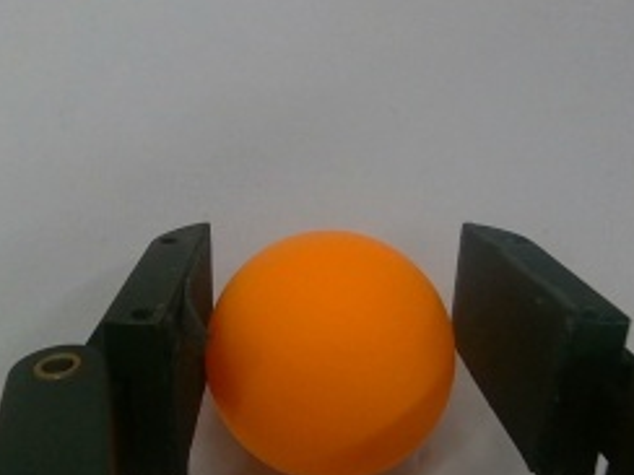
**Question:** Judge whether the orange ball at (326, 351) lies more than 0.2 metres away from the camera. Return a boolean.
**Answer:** False

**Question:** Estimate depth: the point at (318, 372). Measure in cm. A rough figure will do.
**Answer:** Approx. 8 centimetres

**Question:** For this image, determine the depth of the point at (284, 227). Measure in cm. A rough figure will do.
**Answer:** Approx. 13 centimetres

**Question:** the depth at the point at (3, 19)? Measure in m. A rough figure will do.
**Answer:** Approx. 0.17 metres

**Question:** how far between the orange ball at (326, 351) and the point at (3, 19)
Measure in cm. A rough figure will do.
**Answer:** Approx. 16 centimetres

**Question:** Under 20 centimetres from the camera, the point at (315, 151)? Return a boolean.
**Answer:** True

